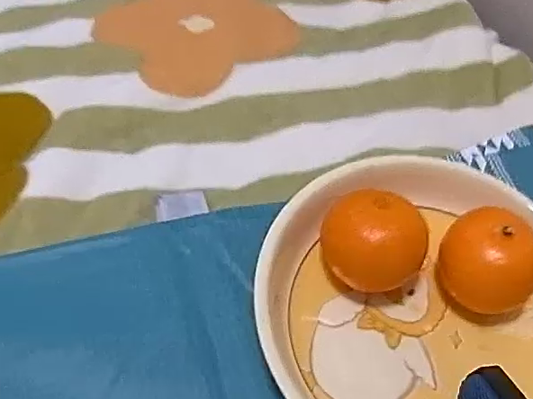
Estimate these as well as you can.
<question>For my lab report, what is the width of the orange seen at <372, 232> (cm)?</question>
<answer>6 cm</answer>
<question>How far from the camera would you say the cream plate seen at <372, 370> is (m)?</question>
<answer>0.27 m</answer>
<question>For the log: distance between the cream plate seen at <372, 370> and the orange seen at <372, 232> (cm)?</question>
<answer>7 cm</answer>
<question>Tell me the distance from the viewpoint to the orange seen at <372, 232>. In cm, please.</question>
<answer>27 cm</answer>
